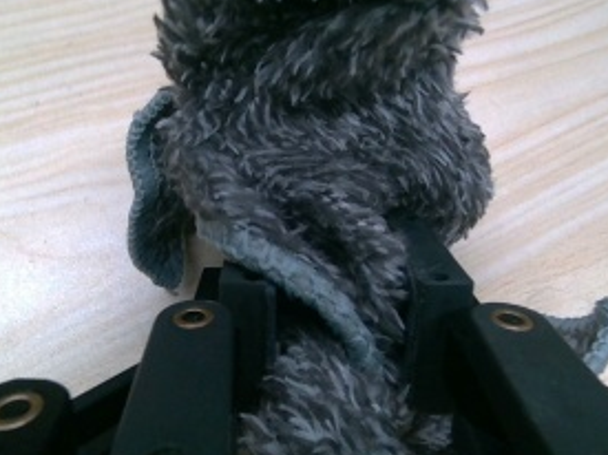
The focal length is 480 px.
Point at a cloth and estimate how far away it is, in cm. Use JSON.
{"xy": [315, 155], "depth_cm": 8.5}
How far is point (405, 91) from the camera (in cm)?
8.9
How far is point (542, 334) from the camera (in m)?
0.067
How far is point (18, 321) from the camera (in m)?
0.118
